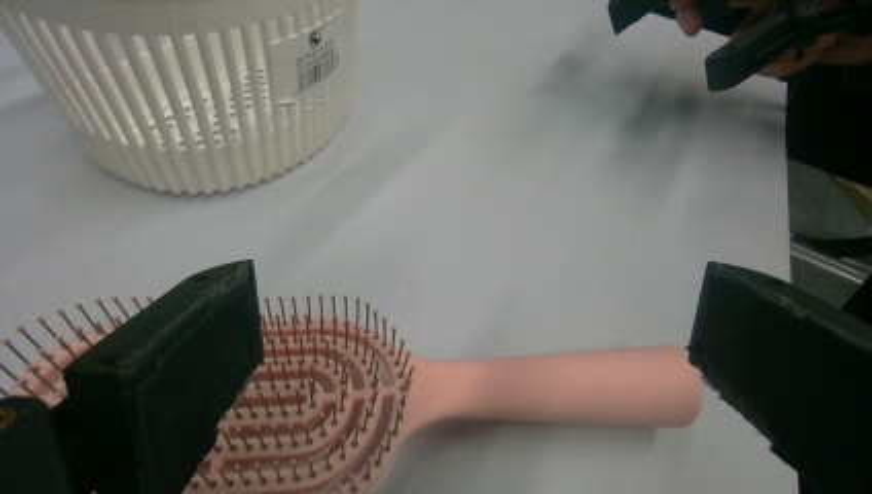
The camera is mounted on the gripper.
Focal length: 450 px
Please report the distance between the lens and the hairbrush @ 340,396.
0.154 m
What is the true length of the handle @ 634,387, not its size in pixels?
0.104 m
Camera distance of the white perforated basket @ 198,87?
0.175 m
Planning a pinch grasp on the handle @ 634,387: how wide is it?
0.023 m
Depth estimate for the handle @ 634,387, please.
0.160 m
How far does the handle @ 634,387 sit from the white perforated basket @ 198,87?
0.201 m
